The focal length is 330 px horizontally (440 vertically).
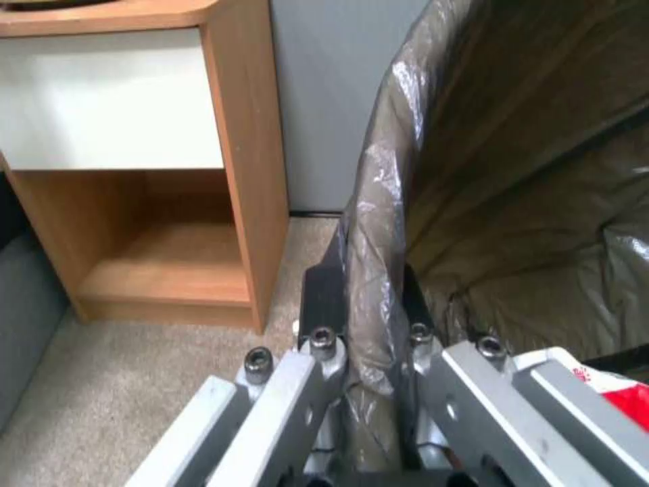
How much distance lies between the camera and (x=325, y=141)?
0.83 meters

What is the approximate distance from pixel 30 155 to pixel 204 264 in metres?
0.31

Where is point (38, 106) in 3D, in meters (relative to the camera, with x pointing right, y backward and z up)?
(-0.408, -0.479, 0.144)

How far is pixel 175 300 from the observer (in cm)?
66.1

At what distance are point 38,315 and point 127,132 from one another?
1.256 feet

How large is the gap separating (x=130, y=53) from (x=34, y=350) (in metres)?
0.49

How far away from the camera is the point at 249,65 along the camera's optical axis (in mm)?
568

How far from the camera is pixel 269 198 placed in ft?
2.31

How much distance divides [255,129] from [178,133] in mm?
157

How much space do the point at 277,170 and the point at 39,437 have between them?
1.843 ft

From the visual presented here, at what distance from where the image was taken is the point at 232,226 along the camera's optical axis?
80.0 cm

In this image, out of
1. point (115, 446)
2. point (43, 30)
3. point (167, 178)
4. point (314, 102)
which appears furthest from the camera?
point (167, 178)

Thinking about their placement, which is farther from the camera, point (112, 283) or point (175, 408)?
point (112, 283)

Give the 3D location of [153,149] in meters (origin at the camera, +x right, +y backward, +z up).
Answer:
(-0.249, -0.492, 0.102)

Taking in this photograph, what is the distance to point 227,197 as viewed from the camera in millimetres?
880

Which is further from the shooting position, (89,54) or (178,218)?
(178,218)

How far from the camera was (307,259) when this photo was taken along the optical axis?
81.7 centimetres

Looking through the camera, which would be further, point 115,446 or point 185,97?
point 115,446

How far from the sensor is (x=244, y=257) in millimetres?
583

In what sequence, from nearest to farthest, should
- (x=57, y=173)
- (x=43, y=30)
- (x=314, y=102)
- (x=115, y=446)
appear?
(x=43, y=30), (x=115, y=446), (x=57, y=173), (x=314, y=102)

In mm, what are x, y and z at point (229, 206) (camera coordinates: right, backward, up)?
(-238, -852, 67)

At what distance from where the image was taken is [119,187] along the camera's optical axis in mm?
800

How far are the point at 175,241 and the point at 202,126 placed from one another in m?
0.37
